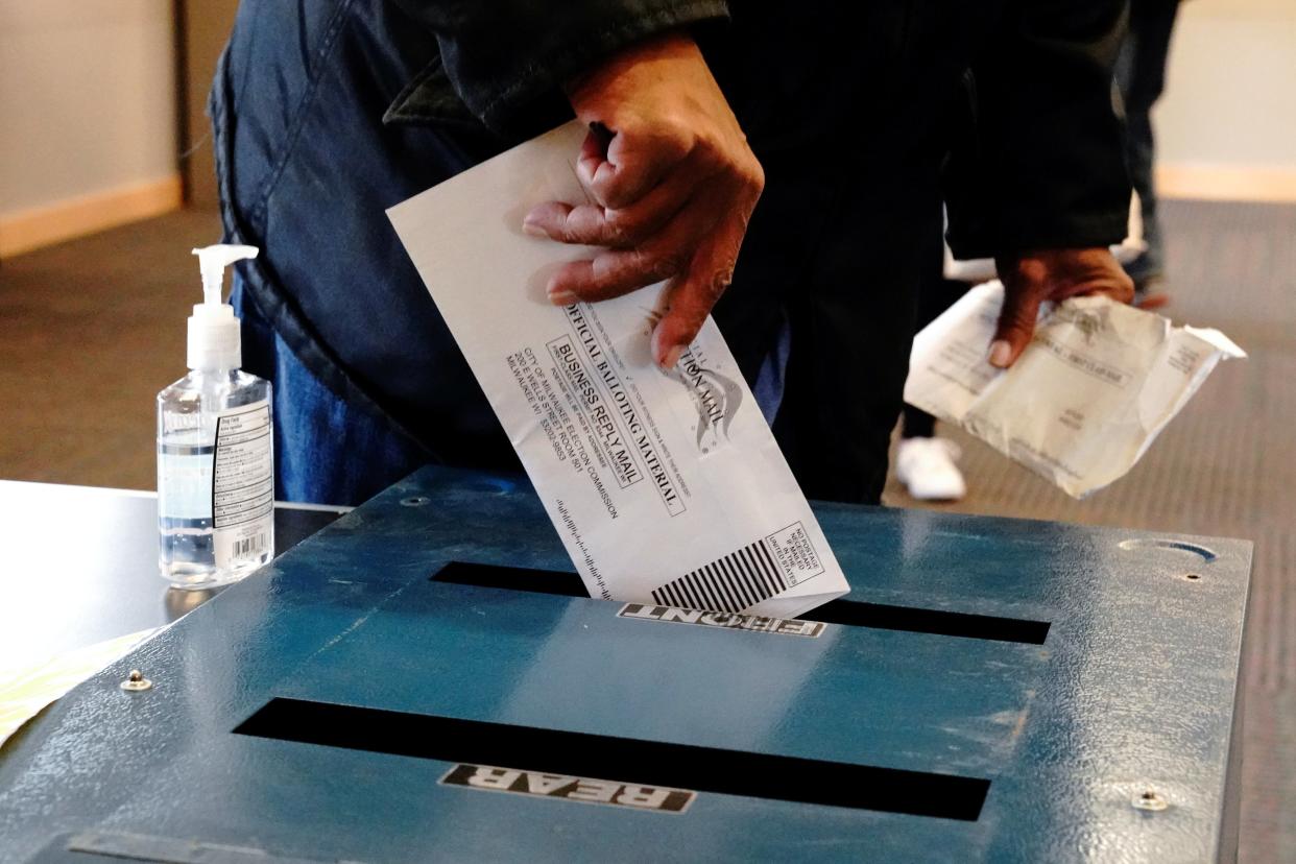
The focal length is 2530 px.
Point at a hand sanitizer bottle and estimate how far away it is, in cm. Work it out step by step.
Position in the image: (215, 450)
Opposite edges: (210, 586), (218, 245)
Size in the image = sqrt((218 - 210)^2 + (586 - 245)^2) = 341 px
Physical size: about 17.5 cm
Distance = focal length * physical size / size in the image = 2530 * 17.5 / 341 = 129.8 cm
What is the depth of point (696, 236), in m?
1.27
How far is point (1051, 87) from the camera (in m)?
1.63
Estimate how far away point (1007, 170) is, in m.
1.64
